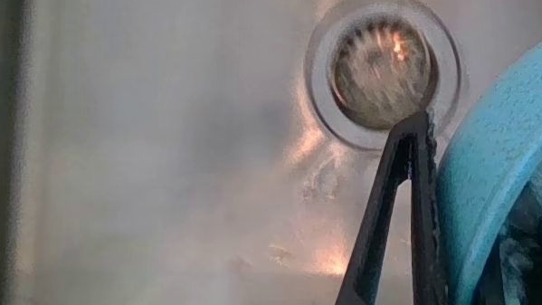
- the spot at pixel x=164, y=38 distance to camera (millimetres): 424
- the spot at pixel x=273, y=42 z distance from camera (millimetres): 433
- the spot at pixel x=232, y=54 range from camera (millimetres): 430
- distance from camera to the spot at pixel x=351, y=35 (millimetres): 438
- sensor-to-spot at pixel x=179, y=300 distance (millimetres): 431
